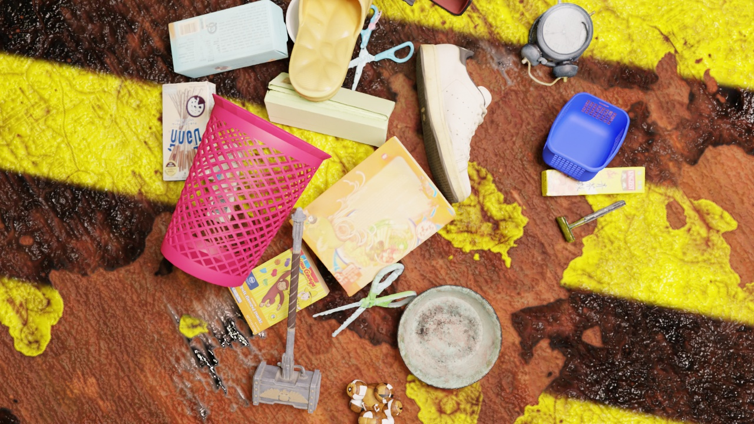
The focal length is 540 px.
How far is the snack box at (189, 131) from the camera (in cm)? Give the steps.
Opposite edges: (183, 83), (183, 180)
Physical span parallel to the image plane ≈ 15.1 cm
Span in pixels = 180 − 83 = 97 px
Depth = focal length × physical span / span in pixels = 540 × 15.1 / 97 = 84.1 cm
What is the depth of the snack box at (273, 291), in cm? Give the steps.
Opposite edges: (239, 310), (317, 267)
Physical span parallel to the image plane ≈ 13.6 cm
Span in pixels = √((317 − 239)² + (310 − 267)²) = 89 px
Depth = focal length × physical span / span in pixels = 540 × 13.6 / 89 = 82.5 cm
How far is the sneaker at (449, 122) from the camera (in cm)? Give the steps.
Opposite edges: (444, 43), (464, 200)
Physical span parallel to the image plane ≈ 23.7 cm
Span in pixels = √((464 − 444)² + (200 − 43)²) = 158 px
Depth = focal length × physical span / span in pixels = 540 × 23.7 / 158 = 81.0 cm
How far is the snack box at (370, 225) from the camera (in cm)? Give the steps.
Opposite edges: (320, 260), (427, 175)
Physical span parallel to the image plane ≈ 20.2 cm
Span in pixels = √((427 − 320)² + (260 − 175)²) = 137 px
Depth = focal length × physical span / span in pixels = 540 × 20.2 / 137 = 79.6 cm
